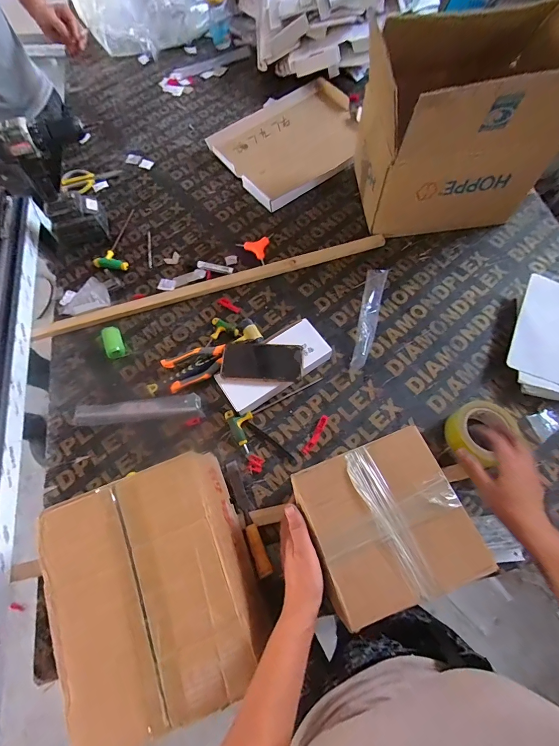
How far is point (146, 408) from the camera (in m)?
0.657
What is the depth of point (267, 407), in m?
0.642
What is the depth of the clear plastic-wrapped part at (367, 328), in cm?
72.9
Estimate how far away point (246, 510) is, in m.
0.568
